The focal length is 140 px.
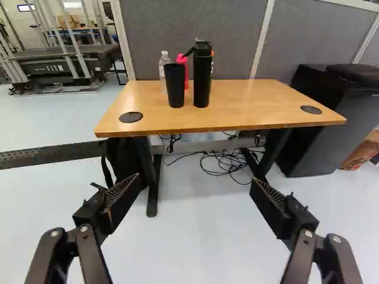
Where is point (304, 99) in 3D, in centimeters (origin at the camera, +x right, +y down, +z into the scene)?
(60.3, -26.3, 76.7)

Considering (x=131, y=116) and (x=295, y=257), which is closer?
(x=295, y=257)

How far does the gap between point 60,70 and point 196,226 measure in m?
3.19

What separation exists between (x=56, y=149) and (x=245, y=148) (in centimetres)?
192.3

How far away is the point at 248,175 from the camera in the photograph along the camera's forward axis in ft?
4.01

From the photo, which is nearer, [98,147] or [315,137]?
[315,137]

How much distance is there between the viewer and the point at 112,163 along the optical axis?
0.90m

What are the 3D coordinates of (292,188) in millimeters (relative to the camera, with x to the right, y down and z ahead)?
(786, 327, 1122)

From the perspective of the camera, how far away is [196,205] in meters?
1.00

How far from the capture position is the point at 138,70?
927 millimetres

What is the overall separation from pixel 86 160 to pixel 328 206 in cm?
203.3

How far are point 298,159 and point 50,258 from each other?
1.33 m

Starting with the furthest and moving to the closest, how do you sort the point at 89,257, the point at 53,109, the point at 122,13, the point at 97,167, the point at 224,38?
1. the point at 53,109
2. the point at 97,167
3. the point at 224,38
4. the point at 122,13
5. the point at 89,257

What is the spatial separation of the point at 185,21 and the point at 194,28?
0.06m

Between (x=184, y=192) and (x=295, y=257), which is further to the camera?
(x=184, y=192)

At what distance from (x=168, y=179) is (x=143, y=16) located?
3.499 feet

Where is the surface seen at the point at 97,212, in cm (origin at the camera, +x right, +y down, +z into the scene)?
(-7.8, 5.2, 11.2)

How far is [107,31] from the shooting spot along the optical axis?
4.40 meters

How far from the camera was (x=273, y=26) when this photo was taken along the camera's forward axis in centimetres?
86.9

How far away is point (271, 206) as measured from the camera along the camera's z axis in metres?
0.14

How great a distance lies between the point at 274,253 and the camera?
79.1 cm

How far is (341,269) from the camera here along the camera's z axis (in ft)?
0.26

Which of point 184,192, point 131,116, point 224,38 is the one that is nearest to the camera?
point 131,116
